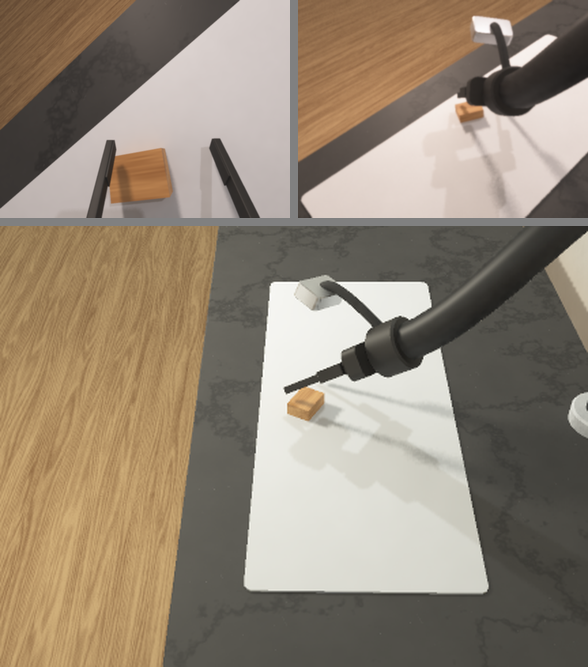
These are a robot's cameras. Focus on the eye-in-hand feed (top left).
Tell me the distance between the camera and the block @ [140, 176]. A rough figure will do. Spell it out.
Answer:
thirteen centimetres
Please report the distance between the lens and point [255, 130]. A rough figure will do. Spell it out.
Answer:
thirteen centimetres
How far off is point [234, 52] from whoever took this picture? A rough figure will do. Spell it out.
Answer:
fifteen centimetres
Please tell me the depth of point [6, 142] as seen from the camera. A rough figure will do. Spell it out.
Answer:
twenty-one centimetres
Is point [230, 40] less than 20 centimetres away from where the picture was taken?
Answer:
yes
